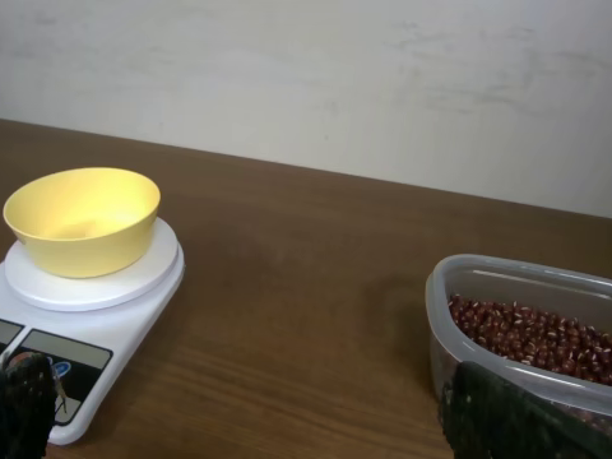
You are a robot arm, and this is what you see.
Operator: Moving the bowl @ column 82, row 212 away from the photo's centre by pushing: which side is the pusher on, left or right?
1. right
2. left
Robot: 1.
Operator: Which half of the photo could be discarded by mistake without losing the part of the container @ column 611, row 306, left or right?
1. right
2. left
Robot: 2.
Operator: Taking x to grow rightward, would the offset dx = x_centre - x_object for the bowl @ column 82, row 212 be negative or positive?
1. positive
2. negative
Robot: 1.
